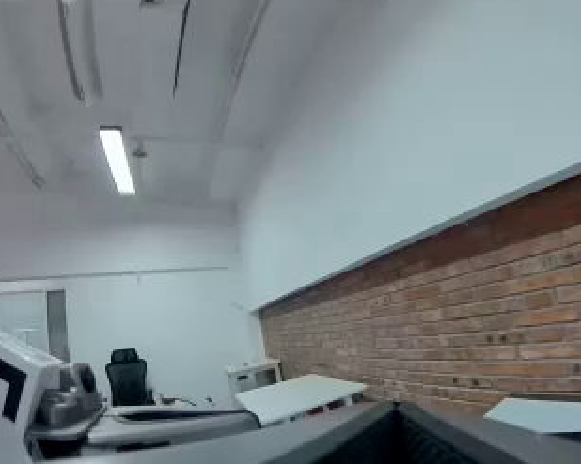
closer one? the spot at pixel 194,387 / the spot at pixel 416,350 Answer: The spot at pixel 416,350.
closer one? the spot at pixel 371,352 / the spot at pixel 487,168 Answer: The spot at pixel 487,168.
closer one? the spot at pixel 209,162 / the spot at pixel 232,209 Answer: The spot at pixel 209,162.
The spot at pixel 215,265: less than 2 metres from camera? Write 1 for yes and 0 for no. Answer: 0
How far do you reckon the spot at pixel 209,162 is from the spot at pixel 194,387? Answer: 2.9 metres.
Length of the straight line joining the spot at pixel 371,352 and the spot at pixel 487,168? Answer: 1.2 metres.
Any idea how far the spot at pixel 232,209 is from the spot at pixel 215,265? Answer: 0.9 metres.
